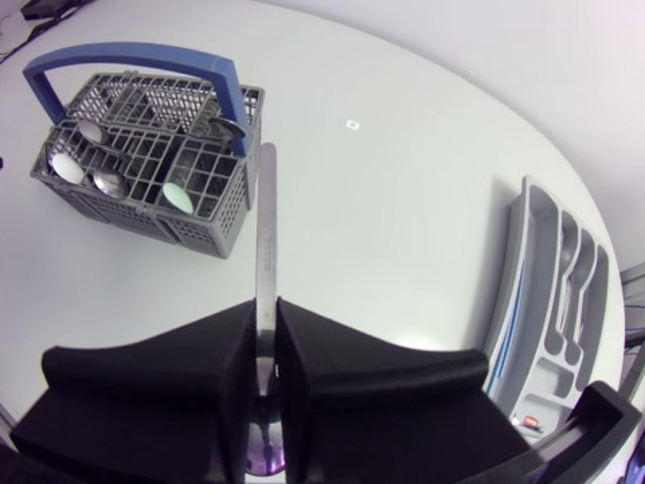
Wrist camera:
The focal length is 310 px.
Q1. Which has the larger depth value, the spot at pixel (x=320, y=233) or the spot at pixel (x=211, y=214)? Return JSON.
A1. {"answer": "spot at pixel (x=320, y=233)"}

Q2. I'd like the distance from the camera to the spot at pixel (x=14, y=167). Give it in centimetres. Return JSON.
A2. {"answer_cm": 29.7}

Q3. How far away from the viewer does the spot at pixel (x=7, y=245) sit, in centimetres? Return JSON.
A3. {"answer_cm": 26.4}

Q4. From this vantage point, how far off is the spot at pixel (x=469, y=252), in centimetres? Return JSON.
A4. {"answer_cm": 38.6}

